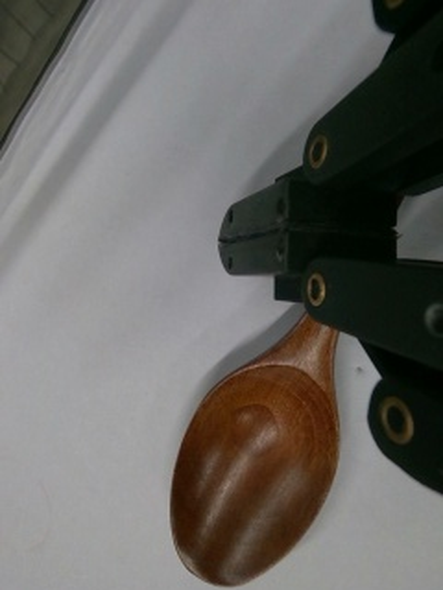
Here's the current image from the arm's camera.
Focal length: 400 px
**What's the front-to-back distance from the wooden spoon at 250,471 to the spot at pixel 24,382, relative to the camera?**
4.4 centimeters.

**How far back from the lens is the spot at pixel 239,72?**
10.9 centimeters.

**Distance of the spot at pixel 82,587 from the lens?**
15.4 centimeters.

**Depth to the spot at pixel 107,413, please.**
13.9 centimeters.

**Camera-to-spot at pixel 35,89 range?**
13.4 centimeters.

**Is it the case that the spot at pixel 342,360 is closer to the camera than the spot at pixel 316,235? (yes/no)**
No.

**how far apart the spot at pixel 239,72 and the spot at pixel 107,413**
11.6 centimeters.

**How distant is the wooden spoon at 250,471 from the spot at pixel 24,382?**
9.4 centimeters.

